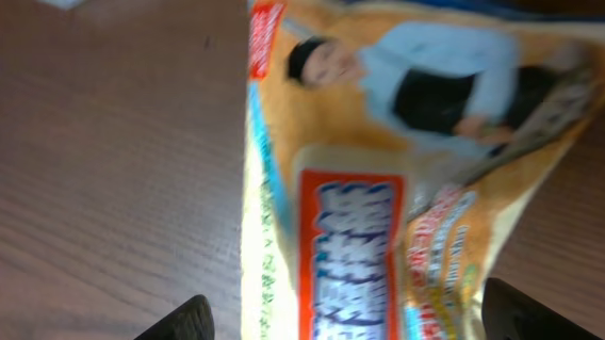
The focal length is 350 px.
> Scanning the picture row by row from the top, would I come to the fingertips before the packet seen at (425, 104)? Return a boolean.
False.
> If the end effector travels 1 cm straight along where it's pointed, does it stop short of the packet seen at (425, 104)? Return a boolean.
True
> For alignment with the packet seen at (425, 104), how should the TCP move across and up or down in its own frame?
2.7 cm to the right; 5.1 cm up.
